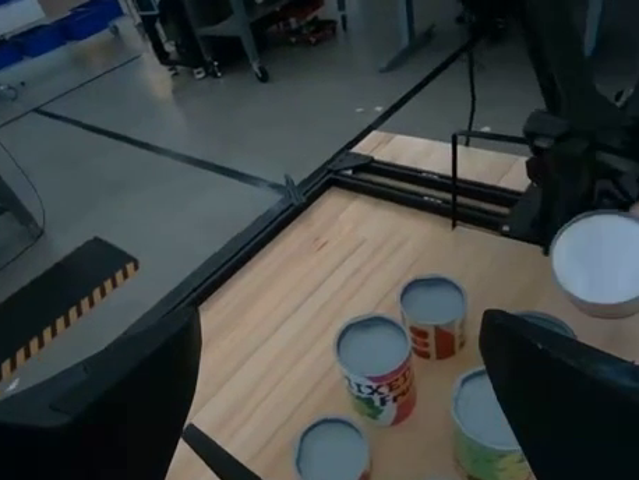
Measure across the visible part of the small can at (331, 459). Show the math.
True size ≈ 6.1 cm
Edges: (295, 459), (369, 459)
Apparent size = 369 - 295 = 74 px
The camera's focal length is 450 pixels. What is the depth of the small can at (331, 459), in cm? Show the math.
Distance from the camera = focal length * true size / apparent size = 450 * 6.1 / 74 = 37.1 cm
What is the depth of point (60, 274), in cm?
225.5
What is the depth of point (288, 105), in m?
3.30
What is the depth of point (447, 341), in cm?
43.2
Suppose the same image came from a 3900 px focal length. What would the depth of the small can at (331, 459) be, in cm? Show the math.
Distance from the camera = focal length * true size / apparent size = 3900 * 6.1 / 74 = 321.5 cm
